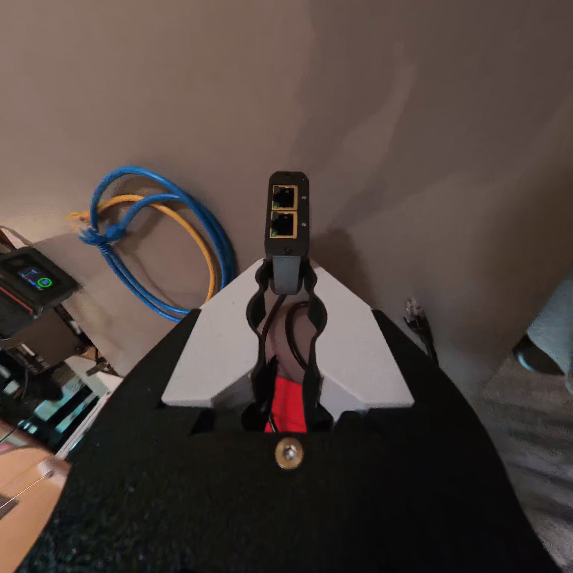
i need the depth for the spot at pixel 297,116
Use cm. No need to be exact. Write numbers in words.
Fifteen centimetres
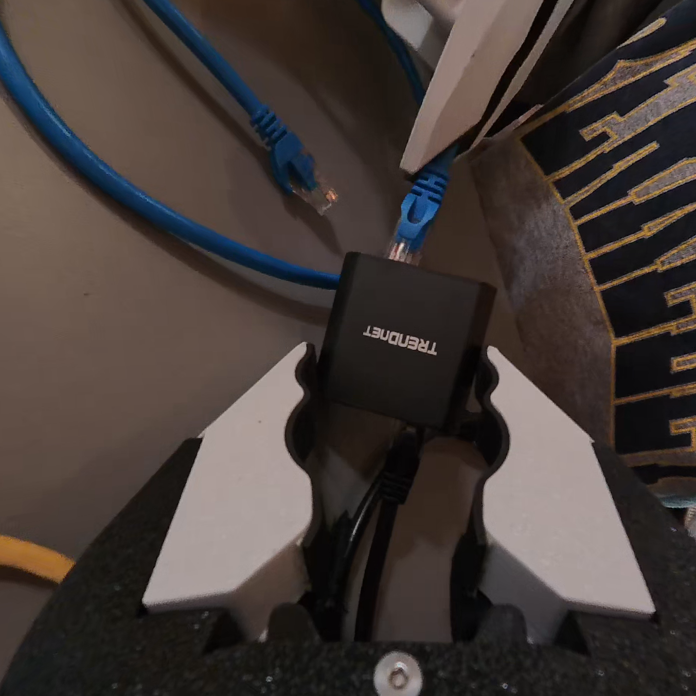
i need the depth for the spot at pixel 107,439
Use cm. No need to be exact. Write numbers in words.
Eleven centimetres
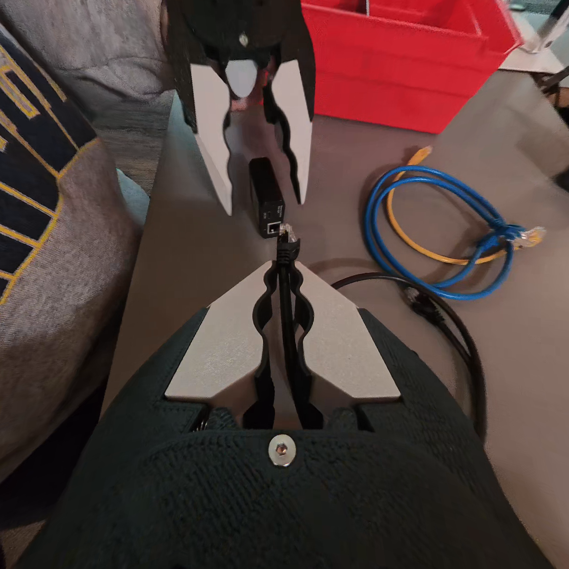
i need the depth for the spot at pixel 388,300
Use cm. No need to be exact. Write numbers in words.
Twenty-three centimetres
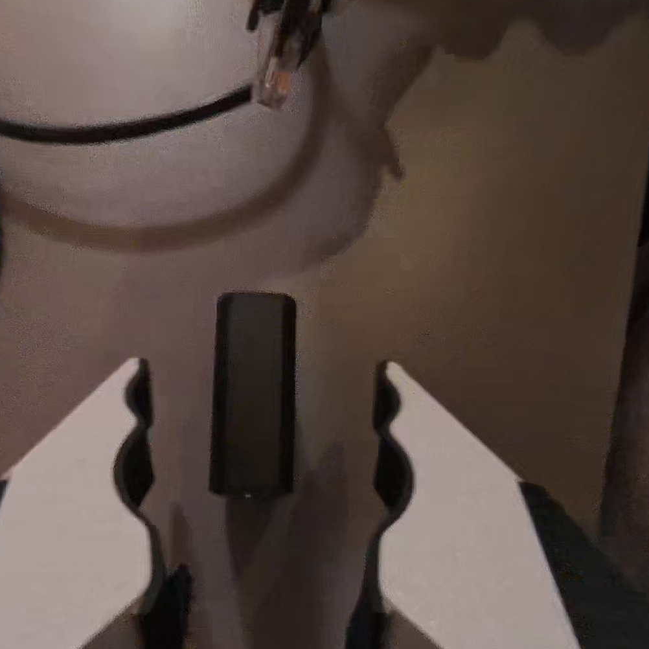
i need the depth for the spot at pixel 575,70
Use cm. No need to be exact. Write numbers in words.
Twenty-four centimetres
